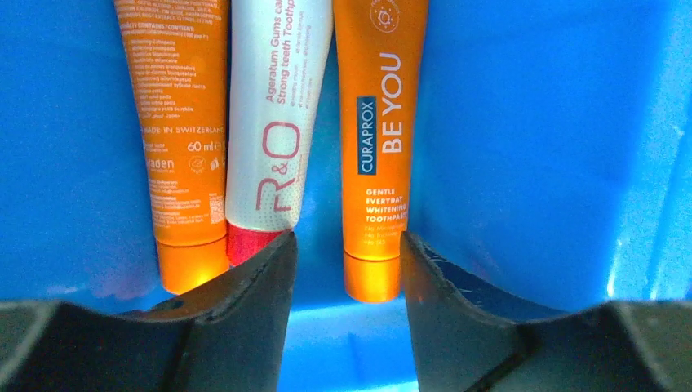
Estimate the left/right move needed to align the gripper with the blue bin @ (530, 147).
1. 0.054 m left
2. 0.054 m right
2
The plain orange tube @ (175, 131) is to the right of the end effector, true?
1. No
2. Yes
1
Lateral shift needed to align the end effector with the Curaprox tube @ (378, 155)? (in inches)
0.5 in right
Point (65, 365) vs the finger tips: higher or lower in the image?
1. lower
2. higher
1
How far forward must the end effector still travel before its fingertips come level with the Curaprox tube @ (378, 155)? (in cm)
1.8 cm
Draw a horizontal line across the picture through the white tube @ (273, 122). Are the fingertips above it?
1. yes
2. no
2
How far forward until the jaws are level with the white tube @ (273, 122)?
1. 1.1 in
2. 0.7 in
1
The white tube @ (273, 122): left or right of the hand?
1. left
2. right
1
